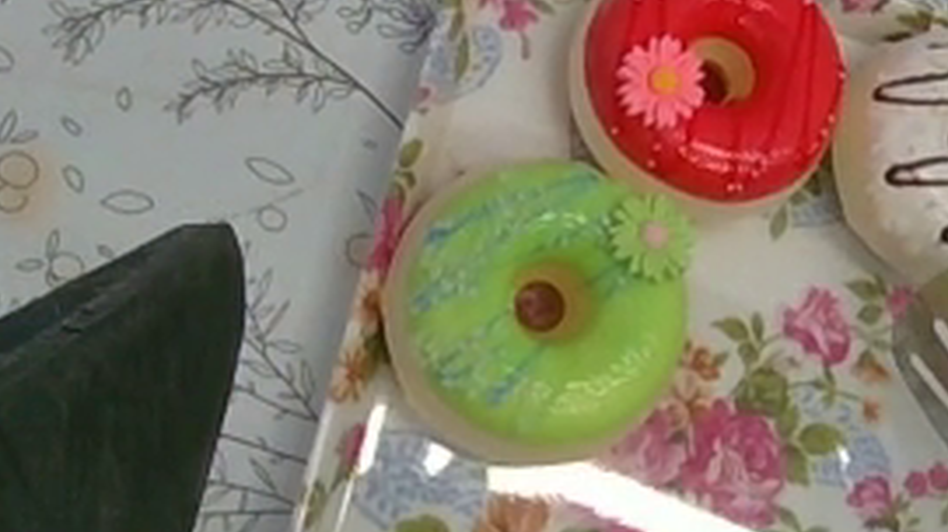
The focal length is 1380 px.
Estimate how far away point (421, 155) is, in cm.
32.2
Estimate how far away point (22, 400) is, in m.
0.099
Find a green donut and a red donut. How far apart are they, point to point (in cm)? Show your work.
Green donut: pixel (536, 306), depth ≈ 30.2 cm
Red donut: pixel (708, 71), depth ≈ 32.9 cm
Gap in the image plane ≈ 6.5 cm
Depth gap = 32.9 - 30.2 = 2.7 cm
Distance = sqrt(gap in the image plane^2 + depth gap^2) = sqrt(6.5^2 + 2.7^2) = 7.0 cm
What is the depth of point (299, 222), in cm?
32.0
